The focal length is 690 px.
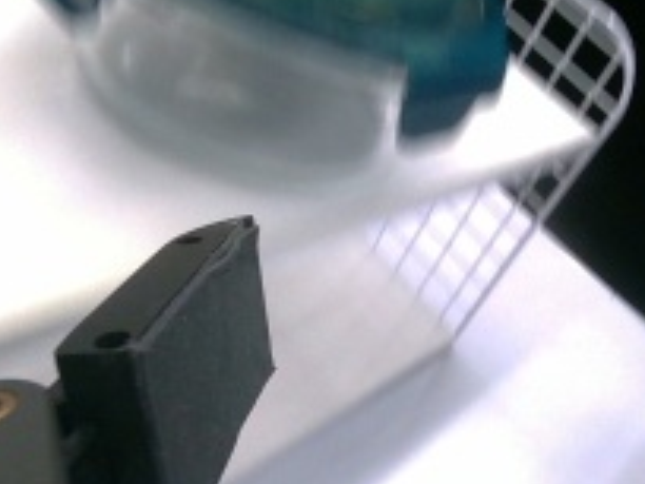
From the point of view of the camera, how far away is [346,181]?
9.77 inches

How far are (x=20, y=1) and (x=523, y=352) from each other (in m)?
0.404

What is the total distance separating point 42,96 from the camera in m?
0.232

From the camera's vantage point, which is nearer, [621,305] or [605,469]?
[605,469]

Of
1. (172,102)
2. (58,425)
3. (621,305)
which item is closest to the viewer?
(58,425)

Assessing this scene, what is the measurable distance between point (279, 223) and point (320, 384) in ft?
0.719

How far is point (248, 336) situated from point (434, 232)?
0.497 meters

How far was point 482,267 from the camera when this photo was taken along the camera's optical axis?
1.907 feet

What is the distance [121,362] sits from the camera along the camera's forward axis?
0.250ft

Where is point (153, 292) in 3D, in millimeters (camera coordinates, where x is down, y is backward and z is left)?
(6, -89, 20)

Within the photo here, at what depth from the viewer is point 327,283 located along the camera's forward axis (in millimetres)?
488

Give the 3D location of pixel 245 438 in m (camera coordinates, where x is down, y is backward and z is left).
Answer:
(0.108, -0.384, 0.041)

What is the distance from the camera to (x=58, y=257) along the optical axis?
190mm

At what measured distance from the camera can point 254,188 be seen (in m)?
0.233

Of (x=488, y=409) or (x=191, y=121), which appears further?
(x=488, y=409)

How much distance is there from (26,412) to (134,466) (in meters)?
0.013

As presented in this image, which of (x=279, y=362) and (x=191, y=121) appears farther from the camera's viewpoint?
(x=279, y=362)

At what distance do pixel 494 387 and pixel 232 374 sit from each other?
0.419 metres

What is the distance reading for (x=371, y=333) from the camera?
468 mm

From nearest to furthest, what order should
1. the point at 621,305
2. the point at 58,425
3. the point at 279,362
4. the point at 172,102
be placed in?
the point at 58,425, the point at 172,102, the point at 279,362, the point at 621,305

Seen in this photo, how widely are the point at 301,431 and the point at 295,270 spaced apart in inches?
4.99

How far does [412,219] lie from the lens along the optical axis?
0.594 meters

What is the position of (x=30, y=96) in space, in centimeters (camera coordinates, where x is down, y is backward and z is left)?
(-4.4, -23.1, 8.6)
